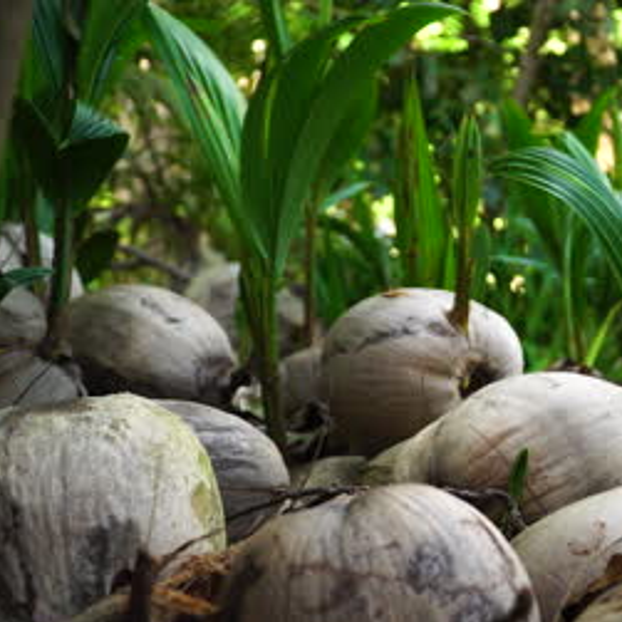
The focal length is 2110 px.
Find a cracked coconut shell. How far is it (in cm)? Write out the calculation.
Pixel: (410, 365)
Edges: (328, 400), (506, 320)
Size in pixels = sqrt((506 - 328)^2 + (400 - 320)^2) = 195 px
Physical size: about 19.7 cm
Depth = focal length * physical size / size in pixels = 2110 * 19.7 / 195 = 213.2 cm
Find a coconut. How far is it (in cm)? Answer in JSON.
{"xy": [536, 424], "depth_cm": 184.8}
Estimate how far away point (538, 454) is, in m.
1.835
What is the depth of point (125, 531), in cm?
166.9
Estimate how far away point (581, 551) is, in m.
1.664
